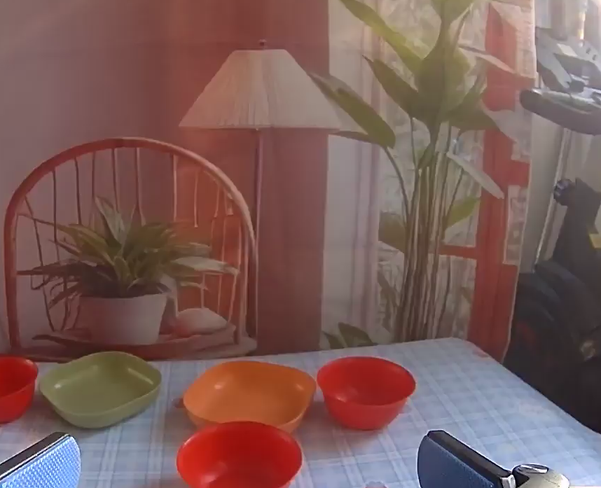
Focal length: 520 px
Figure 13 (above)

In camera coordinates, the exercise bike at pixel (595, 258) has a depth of 880 millimetres.
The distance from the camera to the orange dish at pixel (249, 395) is 647 millimetres.
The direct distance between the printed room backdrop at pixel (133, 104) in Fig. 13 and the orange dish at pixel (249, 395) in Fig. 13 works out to 455 millimetres.
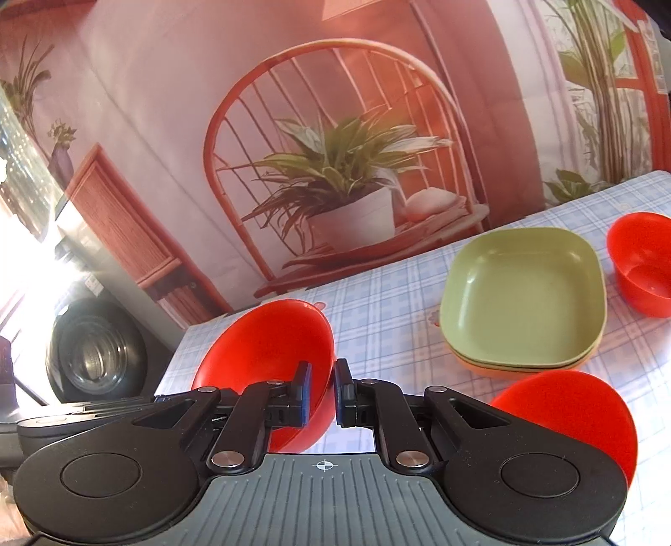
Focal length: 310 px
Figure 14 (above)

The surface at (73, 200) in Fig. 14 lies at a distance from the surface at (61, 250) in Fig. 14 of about 837 millimetres.
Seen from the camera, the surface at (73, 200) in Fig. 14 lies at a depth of 514 millimetres.
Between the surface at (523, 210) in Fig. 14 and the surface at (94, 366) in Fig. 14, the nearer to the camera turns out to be the surface at (523, 210) in Fig. 14.
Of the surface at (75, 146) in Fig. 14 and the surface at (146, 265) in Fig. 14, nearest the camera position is the surface at (75, 146) in Fig. 14.
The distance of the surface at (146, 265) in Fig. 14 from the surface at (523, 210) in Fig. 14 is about 763 millimetres.
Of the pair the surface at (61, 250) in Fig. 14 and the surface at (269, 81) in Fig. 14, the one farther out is the surface at (61, 250) in Fig. 14.
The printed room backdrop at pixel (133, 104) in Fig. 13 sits 742 millimetres from the camera.
